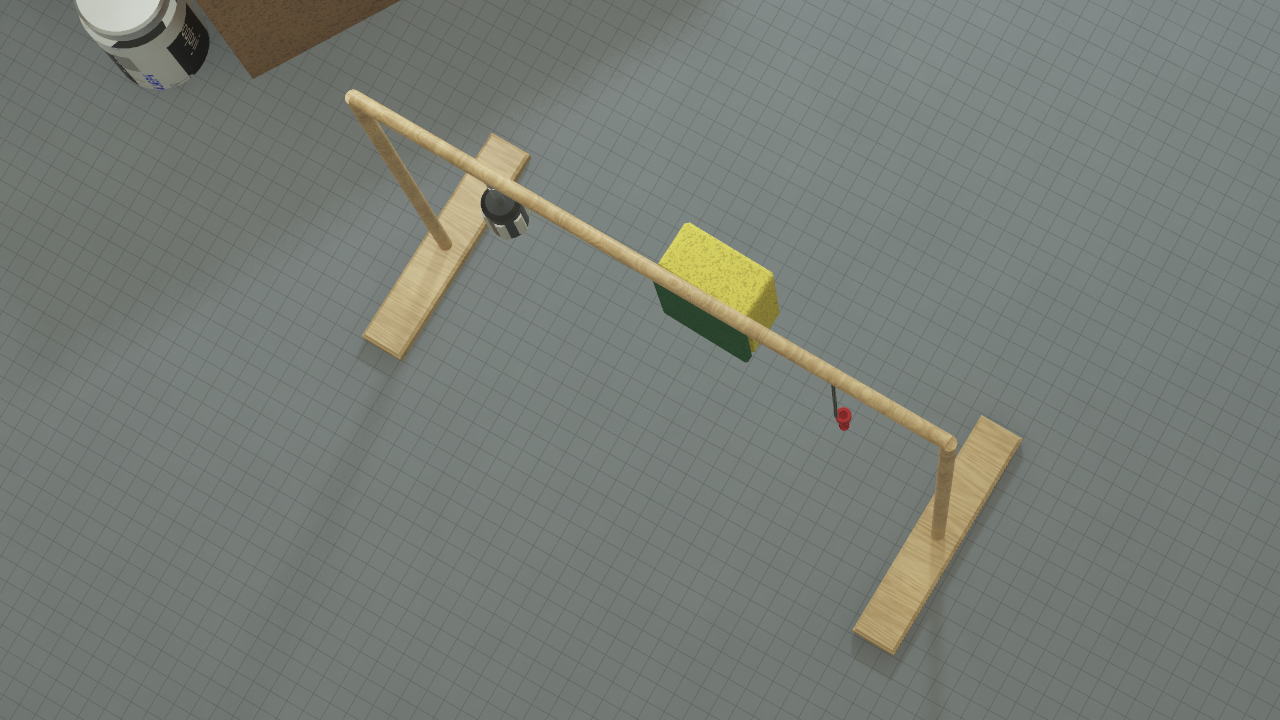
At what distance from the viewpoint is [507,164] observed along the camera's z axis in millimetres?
1795

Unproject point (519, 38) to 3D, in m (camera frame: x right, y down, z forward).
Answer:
(-0.081, -0.215, 1.826)

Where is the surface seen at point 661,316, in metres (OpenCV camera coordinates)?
(0.014, -0.028, 1.777)

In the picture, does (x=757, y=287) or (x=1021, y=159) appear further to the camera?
(x=1021, y=159)

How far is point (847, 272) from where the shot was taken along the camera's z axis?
5.813ft

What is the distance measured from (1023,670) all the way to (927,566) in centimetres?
8.8

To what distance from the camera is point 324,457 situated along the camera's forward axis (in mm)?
1777

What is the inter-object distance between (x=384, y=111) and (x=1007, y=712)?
0.56 m

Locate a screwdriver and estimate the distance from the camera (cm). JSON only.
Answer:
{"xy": [504, 214], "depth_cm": 152.5}

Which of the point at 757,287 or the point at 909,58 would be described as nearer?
the point at 757,287

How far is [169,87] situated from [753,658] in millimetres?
548

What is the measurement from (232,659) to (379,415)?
0.18 metres

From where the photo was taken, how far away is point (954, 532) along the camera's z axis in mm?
1718

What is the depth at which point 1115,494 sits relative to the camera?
5.664 ft

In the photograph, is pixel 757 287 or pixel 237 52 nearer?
pixel 757 287

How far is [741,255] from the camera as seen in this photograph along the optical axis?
1453 millimetres

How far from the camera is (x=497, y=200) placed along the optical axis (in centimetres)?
151.6

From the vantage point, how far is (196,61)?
182.3 cm
